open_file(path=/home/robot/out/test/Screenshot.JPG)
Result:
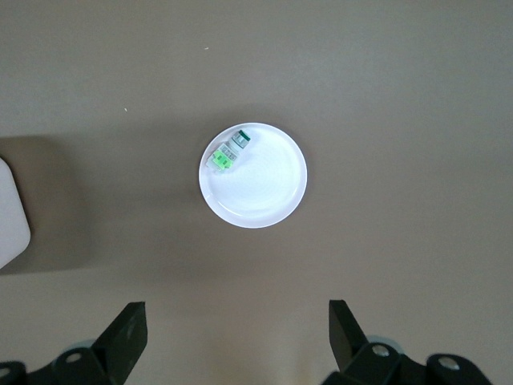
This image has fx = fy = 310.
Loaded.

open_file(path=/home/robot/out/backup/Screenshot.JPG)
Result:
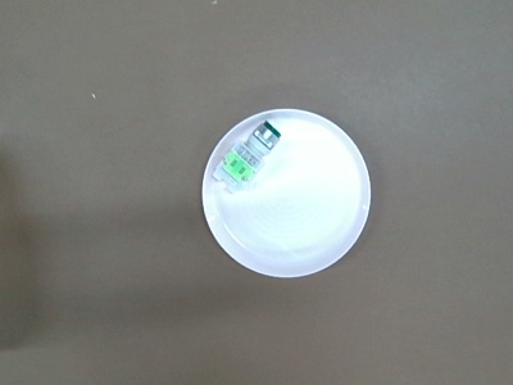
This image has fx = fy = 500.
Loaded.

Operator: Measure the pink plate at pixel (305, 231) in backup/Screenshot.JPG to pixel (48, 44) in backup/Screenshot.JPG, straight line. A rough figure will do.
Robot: around 35 cm
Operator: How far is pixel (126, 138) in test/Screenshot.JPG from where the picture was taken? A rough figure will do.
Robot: around 53 cm
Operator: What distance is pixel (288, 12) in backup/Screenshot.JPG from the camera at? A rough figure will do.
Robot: around 55 cm
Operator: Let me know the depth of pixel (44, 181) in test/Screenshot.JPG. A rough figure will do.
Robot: around 55 cm
